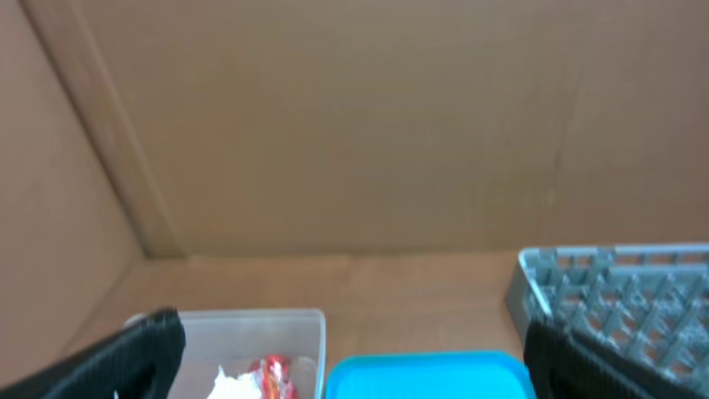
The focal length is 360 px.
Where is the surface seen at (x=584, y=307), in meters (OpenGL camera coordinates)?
(0.386, -0.180, -0.602)

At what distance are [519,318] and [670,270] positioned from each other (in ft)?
0.90

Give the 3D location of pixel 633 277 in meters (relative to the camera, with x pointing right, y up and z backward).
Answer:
(0.482, -0.134, -0.619)

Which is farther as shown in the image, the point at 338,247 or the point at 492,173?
the point at 338,247

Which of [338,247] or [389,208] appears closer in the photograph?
[389,208]

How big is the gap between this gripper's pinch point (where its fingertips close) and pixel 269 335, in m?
0.52

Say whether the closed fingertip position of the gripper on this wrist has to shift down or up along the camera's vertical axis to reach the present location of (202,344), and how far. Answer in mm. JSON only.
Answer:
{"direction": "down", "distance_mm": 201}

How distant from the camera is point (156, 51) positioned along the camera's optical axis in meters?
0.59

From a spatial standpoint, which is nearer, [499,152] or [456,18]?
[456,18]

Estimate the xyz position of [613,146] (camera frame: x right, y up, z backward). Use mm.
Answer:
(464, 97, -642)

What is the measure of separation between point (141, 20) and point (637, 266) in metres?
0.93

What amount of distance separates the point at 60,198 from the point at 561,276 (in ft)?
2.96

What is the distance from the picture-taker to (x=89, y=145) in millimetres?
715

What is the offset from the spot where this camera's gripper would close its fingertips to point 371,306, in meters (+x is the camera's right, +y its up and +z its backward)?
(0.031, -0.164, -0.580)

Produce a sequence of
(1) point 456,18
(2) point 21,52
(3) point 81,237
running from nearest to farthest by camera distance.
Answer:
(1) point 456,18 → (2) point 21,52 → (3) point 81,237

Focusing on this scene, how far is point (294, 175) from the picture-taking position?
2.330ft

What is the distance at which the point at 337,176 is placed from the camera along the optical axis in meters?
0.71

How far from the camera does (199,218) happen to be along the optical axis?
78.7cm

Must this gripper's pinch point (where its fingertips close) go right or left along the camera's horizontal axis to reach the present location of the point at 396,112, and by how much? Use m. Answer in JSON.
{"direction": "right", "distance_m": 0.071}

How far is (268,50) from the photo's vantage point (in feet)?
1.91

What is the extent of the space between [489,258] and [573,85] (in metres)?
0.36

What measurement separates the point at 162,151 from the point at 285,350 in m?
0.45

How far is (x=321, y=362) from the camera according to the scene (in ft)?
1.58

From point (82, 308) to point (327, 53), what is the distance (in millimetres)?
659

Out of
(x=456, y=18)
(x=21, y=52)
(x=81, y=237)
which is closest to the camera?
(x=456, y=18)

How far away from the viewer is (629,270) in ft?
2.02

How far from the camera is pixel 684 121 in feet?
2.01
